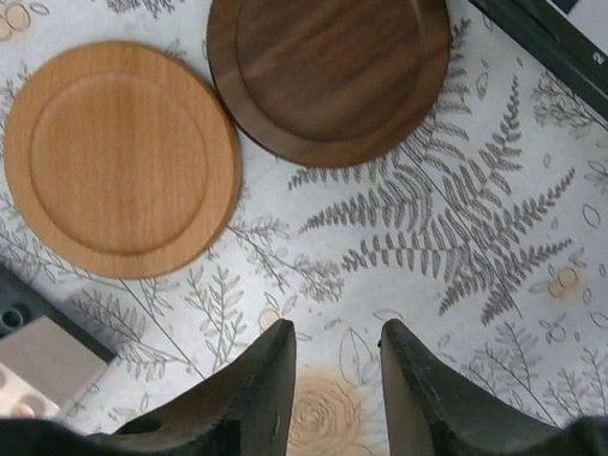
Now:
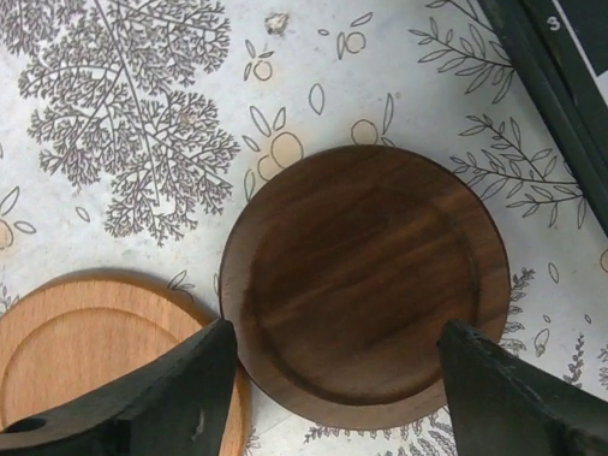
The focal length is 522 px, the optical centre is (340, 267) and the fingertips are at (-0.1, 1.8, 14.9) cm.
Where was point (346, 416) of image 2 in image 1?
[321, 153]
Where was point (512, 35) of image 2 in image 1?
out of view
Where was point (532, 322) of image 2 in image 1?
[472, 67]
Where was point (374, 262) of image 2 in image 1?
[334, 13]
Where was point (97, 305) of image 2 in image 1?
[105, 66]
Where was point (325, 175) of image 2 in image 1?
out of view
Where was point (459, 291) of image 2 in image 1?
[406, 35]
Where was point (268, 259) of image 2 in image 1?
[247, 16]
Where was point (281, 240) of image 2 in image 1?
out of view
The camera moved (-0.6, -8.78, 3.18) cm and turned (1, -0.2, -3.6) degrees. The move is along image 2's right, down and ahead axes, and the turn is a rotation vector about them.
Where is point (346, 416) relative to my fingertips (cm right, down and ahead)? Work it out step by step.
Same point in image 1: (321, 153)
Lens distortion: small
With the camera's turn undone = (321, 153) rotated by (-1, 0.2, 3.6) degrees = (330, 162)
Shift in y = 162 - 416 = -254 px
Pixels from centre = 162 - 267 = -105 px
Depth = (focal length · move down - pixels from centre · move ahead) / shift = (522 · (-8.78) - (-105) · 3.18) / (-254) = (-4583.16 - (-333.9)) / (-254) = -4249.26 / (-254) = 16.7 cm
Right of the camera = (x - centre x) · depth / focal length = (346 - 340) · 16.7 / 522 = 0.2 cm
Down from the camera = (y - centre y) · depth / focal length = (416 - 267) · 16.7 / 522 = 4.8 cm
Offset = (right, down, depth) - fingertips = (0.2, 4.8, 16.7) - (-0.1, 1.8, 14.9) = (0.3, 3.0, 1.8) cm
Between the fingers? no
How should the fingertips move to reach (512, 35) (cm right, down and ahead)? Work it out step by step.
Same point in image 1: out of view, so can't triangulate
Depth by eye ≈ 13.2 cm
Right of the camera = (x - centre x) · depth / focal length = (512 - 340) · 13.2 / 522 = 4.3 cm
Down from the camera = (y - centre y) · depth / focal length = (35 - 267) · 13.2 / 522 = -5.9 cm
Offset = (right, down, depth) - fingertips = (4.3, -5.9, 13.2) - (-0.1, 1.8, 14.9) = (4.4, -7.7, -1.7) cm
Between the fingers? no
